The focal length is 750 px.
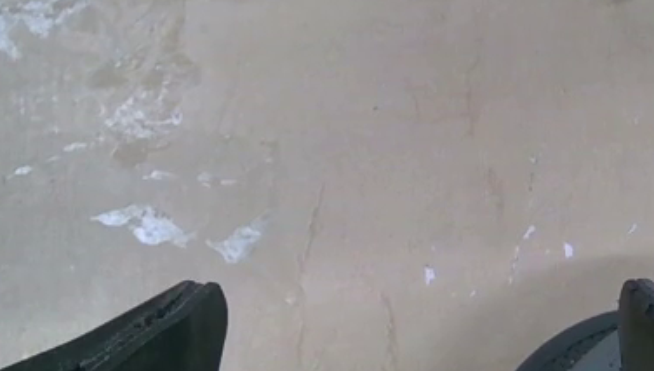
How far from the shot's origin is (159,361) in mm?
121

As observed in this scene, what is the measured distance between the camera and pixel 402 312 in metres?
0.35

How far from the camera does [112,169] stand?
0.35 m

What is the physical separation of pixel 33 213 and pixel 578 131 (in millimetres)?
256

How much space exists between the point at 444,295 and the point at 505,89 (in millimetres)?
109

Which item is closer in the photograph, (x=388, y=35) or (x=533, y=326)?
(x=533, y=326)

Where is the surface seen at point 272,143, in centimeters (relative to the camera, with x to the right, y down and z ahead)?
(-2.4, -2.0, 35.8)

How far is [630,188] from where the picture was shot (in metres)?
0.37

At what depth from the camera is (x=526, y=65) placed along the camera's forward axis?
1.232ft

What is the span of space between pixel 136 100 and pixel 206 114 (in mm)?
31

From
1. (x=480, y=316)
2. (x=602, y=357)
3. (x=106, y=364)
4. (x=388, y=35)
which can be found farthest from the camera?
(x=388, y=35)

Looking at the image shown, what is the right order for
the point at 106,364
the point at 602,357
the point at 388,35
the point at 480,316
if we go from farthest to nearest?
the point at 388,35
the point at 480,316
the point at 602,357
the point at 106,364

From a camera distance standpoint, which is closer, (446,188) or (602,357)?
(602,357)

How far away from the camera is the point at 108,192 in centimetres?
34.8

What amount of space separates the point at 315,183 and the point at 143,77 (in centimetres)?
9.2

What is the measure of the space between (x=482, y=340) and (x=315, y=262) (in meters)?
0.09

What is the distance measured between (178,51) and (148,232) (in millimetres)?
85

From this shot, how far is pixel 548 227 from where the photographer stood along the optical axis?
0.36m

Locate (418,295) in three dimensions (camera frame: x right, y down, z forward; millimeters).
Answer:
(43, 51, 348)

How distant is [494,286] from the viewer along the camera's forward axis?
351 millimetres

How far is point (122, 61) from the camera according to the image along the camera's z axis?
1.182ft

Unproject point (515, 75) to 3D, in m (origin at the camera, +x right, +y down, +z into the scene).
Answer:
(0.097, -0.056, 0.374)
